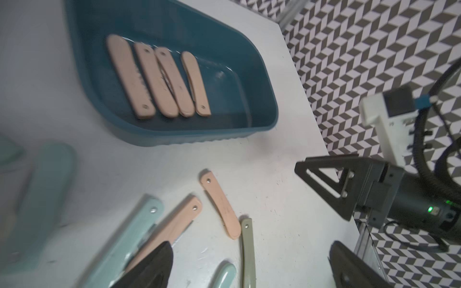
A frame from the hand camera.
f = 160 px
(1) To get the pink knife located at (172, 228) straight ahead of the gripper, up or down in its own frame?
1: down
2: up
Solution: 1
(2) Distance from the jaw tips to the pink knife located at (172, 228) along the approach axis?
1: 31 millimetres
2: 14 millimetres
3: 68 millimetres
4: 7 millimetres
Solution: 3
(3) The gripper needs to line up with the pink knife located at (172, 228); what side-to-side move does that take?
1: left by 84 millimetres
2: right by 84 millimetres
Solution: 1
